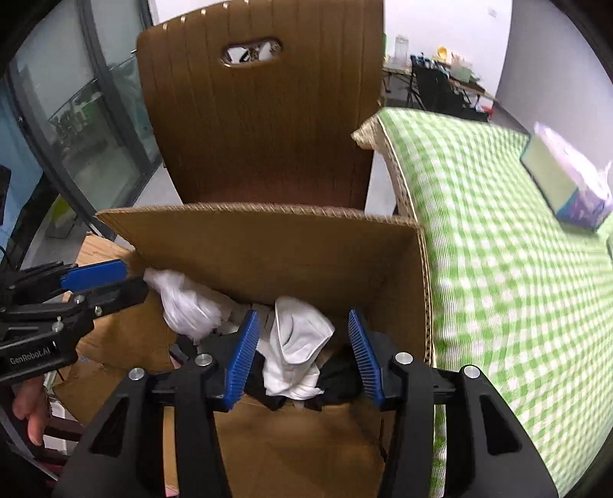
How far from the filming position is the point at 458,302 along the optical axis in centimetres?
10.6

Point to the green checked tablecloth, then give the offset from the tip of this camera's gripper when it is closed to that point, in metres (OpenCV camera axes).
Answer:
(498, 245), offset (0.132, -0.042, -0.007)

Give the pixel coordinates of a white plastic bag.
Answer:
[188,303]

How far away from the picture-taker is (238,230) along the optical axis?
17.4cm

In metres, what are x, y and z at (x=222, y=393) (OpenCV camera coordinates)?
(-0.026, 0.044, 0.061)

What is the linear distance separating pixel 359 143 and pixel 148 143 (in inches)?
75.74

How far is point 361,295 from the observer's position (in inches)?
10.17

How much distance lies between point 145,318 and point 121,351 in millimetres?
65

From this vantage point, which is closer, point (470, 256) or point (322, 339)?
point (470, 256)

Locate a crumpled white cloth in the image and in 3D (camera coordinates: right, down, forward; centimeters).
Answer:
(295, 345), at (-1.1, 10.5, 25.6)

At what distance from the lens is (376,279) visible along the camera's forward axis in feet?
0.704

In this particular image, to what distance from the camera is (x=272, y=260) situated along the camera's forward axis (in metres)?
0.212

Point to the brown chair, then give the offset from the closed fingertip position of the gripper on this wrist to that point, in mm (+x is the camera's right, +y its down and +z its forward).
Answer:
[264,126], offset (-66, -240, 208)

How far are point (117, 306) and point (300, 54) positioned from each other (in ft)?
1.194

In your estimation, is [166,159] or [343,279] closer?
[343,279]

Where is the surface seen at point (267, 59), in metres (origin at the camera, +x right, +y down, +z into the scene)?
(-0.056, -0.285, 0.257)

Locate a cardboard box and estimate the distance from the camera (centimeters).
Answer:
(276,245), 18.7 centimeters

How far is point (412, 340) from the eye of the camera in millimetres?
126

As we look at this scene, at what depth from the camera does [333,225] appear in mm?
151

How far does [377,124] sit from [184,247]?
0.249 metres

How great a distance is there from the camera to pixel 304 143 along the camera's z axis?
13.96 inches

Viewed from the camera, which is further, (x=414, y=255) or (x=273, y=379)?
(x=273, y=379)
